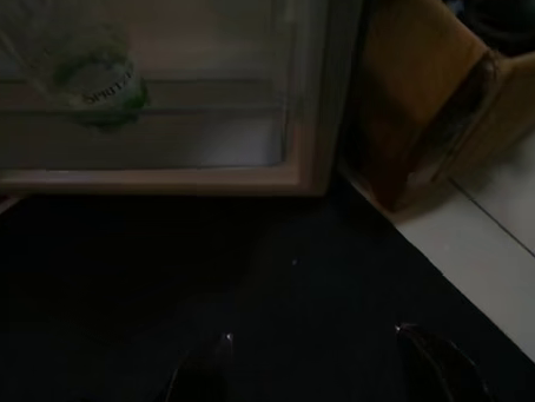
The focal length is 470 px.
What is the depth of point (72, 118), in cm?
32.2
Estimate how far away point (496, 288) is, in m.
0.69
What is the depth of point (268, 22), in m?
0.36
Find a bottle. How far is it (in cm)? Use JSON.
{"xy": [51, 19], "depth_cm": 24.9}
